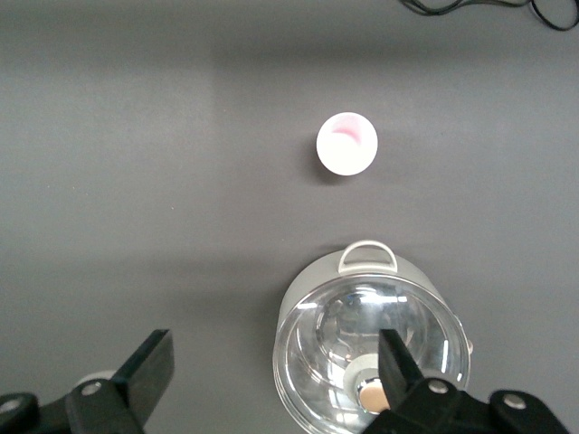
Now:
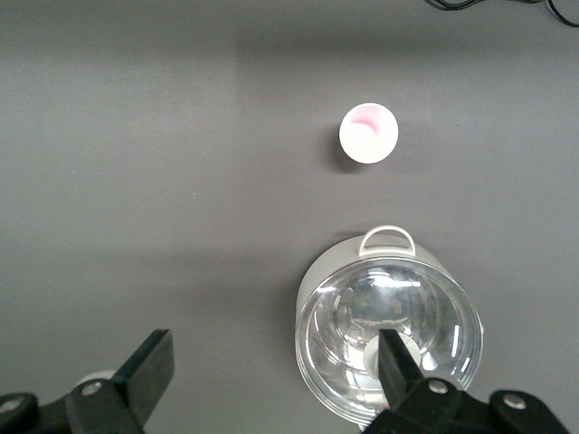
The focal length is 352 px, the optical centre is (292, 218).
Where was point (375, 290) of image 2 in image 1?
[360, 305]
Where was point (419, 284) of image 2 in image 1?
[405, 299]
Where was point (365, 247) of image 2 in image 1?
[345, 263]
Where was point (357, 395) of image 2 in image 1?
[337, 415]
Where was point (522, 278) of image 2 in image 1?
[514, 290]
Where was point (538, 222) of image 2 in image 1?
[529, 233]
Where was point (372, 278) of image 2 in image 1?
[356, 294]
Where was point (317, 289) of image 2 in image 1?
[297, 306]
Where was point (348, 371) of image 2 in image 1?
[331, 390]
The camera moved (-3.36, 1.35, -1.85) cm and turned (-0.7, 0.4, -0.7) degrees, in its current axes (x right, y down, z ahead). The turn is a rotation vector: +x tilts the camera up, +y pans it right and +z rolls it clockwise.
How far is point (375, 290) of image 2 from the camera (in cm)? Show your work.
Same point in image 1: (360, 305)
Lens distortion: small
Corrected for the turn = (360, 305) rotated by (0.7, -0.4, 0.7) degrees = (356, 301)
Disparity in x = 356 - 375 = -19 px
Pixels from centre = 356 - 292 = 64 px
Depth = (focal length × move right - pixels from centre × move ahead) / disparity = (352 × (-3.36) - 64 × (-1.85)) / (-19) = (-1182.72 - (-118.4)) / (-19) = -1064.32 / (-19) = 56.0 cm
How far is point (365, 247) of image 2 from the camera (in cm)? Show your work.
Same point in image 1: (345, 263)
Lens distortion: small
Corrected for the turn = (345, 263) rotated by (0.7, -0.4, 0.7) degrees = (342, 259)
Disparity in x = 342 - 365 = -23 px
Pixels from centre = 342 - 292 = 50 px
Depth = (focal length × move right - pixels from centre × move ahead) / disparity = (352 × (-3.36) - 50 × (-1.85)) / (-23) = (-1182.72 - (-92.5)) / (-23) = -1090.22 / (-23) = 47.4 cm
